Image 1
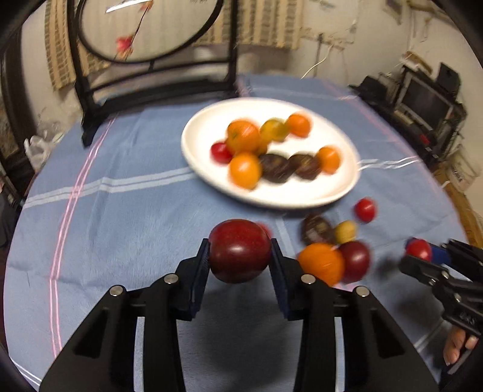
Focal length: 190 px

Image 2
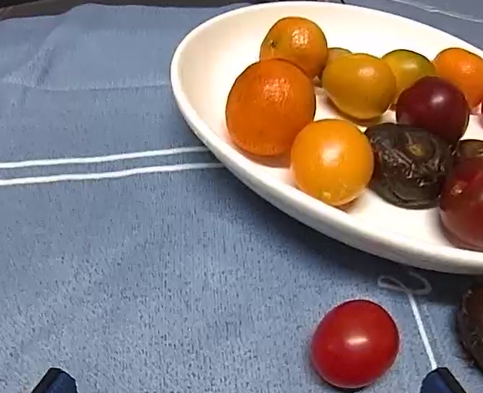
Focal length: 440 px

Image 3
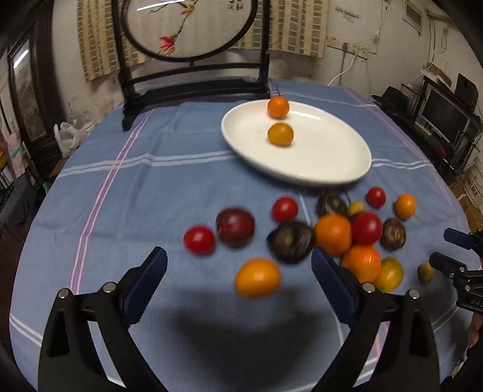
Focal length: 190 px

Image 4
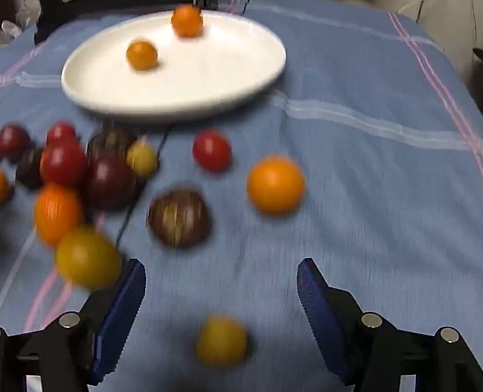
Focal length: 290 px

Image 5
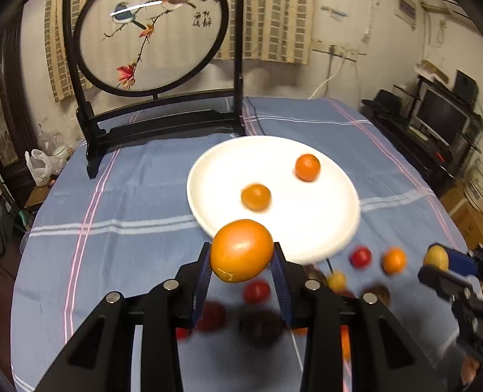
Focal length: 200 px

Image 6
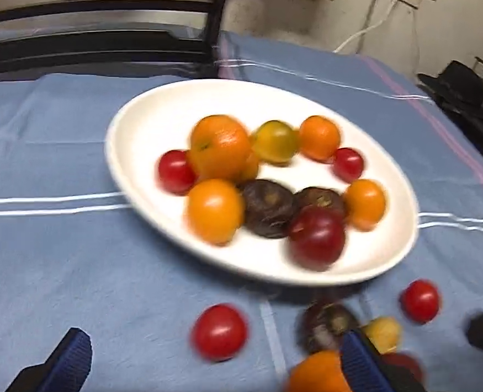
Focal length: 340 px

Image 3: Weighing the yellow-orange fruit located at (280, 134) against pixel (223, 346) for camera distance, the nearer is pixel (223, 346).
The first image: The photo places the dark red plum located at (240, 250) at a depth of 9.2 cm.
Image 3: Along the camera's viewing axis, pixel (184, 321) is 13.4 cm out.
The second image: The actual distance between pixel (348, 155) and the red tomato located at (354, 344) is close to 7.5 cm.
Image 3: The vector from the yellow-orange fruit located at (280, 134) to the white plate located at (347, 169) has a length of 12.1 cm.
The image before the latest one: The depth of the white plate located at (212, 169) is 31.6 cm.
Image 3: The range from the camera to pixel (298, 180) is 20.8 cm.
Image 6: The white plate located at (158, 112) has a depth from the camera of 29.7 cm.
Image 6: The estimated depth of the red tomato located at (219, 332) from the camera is 15.6 cm.
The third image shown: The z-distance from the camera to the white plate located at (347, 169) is 25.6 cm.
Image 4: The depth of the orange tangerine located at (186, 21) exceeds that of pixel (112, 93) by 5.4 cm.
